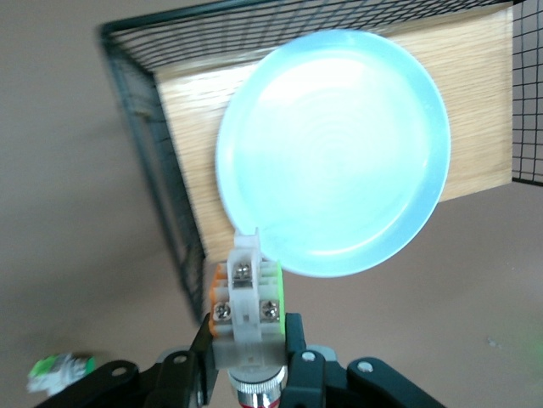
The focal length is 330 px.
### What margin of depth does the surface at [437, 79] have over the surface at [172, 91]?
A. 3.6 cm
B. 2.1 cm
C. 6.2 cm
A.

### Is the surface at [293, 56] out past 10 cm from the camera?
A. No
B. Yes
B.

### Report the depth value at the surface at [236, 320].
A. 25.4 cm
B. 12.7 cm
B.

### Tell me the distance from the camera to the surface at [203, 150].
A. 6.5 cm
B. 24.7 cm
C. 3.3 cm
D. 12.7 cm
B.

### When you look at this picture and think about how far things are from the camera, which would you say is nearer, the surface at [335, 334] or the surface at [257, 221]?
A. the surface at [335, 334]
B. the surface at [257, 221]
B.

